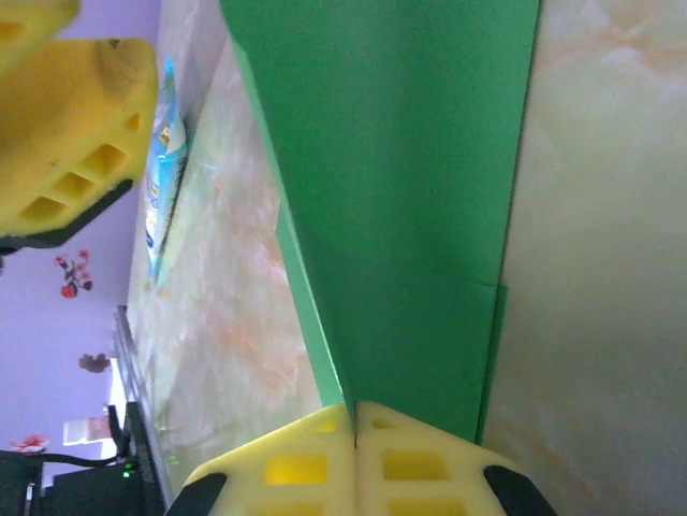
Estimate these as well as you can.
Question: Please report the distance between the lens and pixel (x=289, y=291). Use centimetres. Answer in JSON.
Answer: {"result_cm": 15.9}

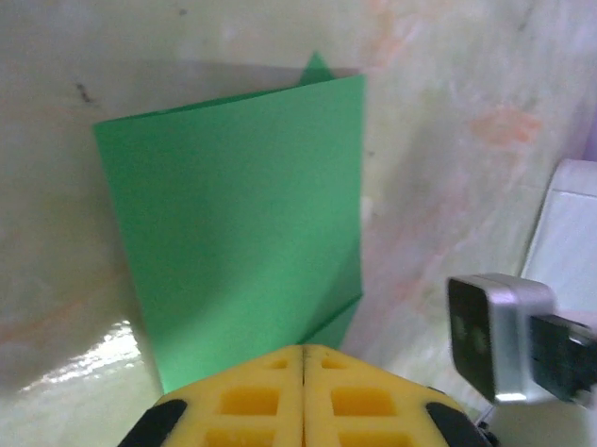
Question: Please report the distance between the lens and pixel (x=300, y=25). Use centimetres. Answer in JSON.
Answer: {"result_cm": 11.2}

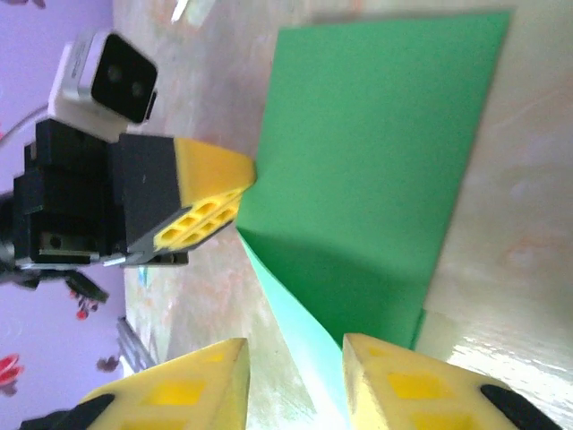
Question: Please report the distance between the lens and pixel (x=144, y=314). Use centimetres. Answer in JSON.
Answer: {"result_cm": 50.2}

